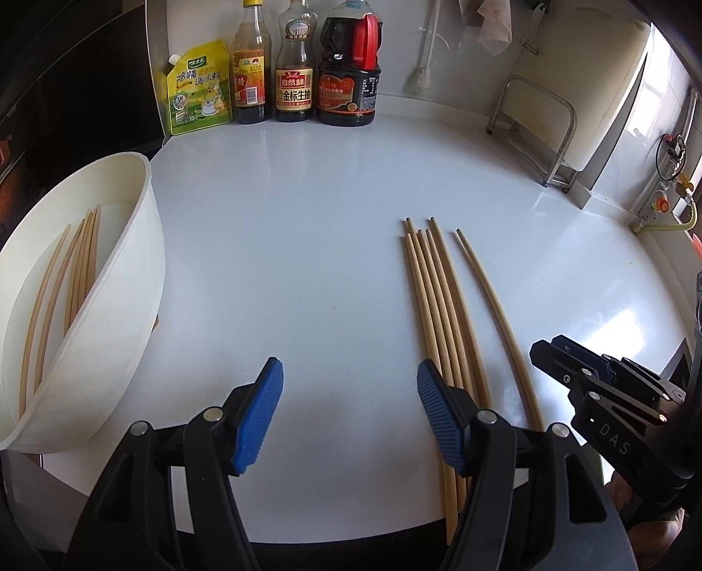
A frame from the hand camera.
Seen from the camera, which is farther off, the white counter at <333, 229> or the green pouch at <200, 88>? The more distant is the green pouch.
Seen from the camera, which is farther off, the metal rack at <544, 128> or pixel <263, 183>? The more distant is the metal rack at <544, 128>.
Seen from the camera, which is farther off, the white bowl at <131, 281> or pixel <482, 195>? The more distant is pixel <482, 195>.
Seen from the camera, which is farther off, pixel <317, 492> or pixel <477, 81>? The more distant is pixel <477, 81>.
